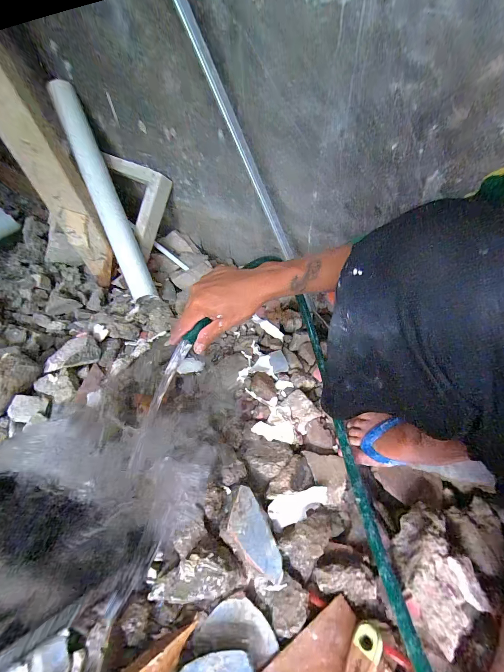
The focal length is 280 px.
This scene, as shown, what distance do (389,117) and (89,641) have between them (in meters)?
0.990

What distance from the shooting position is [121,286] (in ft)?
3.210

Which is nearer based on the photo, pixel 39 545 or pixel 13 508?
pixel 39 545

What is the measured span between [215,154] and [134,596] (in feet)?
3.417

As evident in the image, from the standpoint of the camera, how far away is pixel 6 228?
114.9 cm

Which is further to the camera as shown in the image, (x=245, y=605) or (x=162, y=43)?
(x=162, y=43)

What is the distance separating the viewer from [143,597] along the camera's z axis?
0.406 m

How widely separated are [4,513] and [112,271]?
76.6cm

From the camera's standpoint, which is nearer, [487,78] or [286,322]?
[487,78]

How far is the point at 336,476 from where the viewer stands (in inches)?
19.64

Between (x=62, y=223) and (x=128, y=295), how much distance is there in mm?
296

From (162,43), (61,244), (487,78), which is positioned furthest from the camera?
(61,244)

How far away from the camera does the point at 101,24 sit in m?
0.693

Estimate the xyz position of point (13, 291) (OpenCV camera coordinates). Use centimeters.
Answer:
(-82.2, -15.2, 95.8)

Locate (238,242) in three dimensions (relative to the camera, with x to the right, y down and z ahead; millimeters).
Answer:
(-48, -338, 1011)

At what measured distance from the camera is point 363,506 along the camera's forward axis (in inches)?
17.17

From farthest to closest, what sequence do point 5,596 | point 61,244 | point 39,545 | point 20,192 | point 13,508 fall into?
point 20,192
point 61,244
point 13,508
point 39,545
point 5,596

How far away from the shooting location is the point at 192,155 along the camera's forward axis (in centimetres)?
87.4

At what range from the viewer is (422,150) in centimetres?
55.0

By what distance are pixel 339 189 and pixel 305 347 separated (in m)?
0.412

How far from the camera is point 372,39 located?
51.8 centimetres

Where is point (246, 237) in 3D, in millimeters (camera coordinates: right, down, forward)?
(-20, -347, 980)

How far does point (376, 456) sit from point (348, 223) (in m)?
0.579
